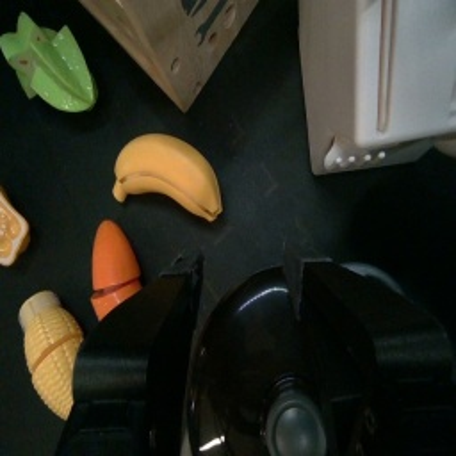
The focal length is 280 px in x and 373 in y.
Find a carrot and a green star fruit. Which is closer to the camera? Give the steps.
Carrot: at (111, 260), depth ≈ 19.8 cm
Green star fruit: at (47, 65), depth ≈ 21.9 cm
Compare the depths: 19.8 < 21.9
Answer: carrot
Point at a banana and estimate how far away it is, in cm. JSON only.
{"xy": [170, 175], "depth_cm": 19.6}
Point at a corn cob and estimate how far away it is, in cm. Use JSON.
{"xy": [50, 350], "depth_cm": 19.2}
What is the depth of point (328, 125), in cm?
14.9
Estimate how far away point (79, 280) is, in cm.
22.9
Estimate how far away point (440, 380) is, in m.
0.070
